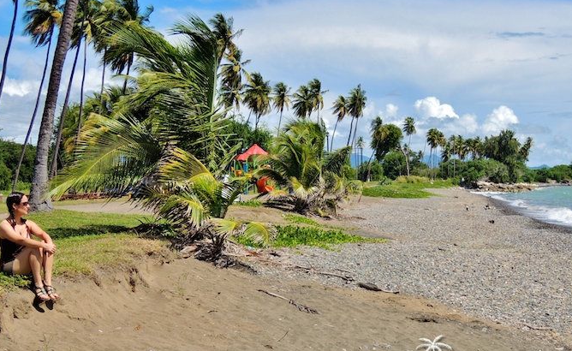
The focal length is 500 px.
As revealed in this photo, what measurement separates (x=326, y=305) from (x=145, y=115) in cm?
637

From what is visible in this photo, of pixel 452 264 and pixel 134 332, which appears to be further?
pixel 452 264

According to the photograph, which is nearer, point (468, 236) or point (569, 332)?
point (569, 332)

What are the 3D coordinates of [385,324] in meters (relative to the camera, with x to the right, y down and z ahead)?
(1.52, 2.27, 7.57)

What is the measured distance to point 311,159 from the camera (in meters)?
23.1

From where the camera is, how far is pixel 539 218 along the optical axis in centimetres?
3254

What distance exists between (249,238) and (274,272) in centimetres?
88

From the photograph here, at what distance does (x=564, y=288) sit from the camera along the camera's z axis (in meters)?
11.0

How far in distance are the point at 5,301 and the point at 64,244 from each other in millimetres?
3851

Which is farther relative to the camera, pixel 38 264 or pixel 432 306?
pixel 432 306

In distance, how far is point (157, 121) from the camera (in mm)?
10797

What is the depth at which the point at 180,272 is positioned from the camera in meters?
8.41

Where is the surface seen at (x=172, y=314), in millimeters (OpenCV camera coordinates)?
(-1514, 1858, 6699)

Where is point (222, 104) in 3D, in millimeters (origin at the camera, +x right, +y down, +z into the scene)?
(-1494, -1654, 11784)

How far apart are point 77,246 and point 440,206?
35868 mm

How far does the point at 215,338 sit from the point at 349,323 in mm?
2242

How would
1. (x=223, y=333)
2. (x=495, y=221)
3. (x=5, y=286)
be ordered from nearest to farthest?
(x=5, y=286)
(x=223, y=333)
(x=495, y=221)

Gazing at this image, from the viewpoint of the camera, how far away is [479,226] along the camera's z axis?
82.0ft

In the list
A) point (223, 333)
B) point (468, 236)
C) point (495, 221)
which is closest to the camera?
point (223, 333)

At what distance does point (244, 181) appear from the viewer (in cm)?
1075

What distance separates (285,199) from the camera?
24714mm

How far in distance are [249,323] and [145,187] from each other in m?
4.40

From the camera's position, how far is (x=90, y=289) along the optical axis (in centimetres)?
629
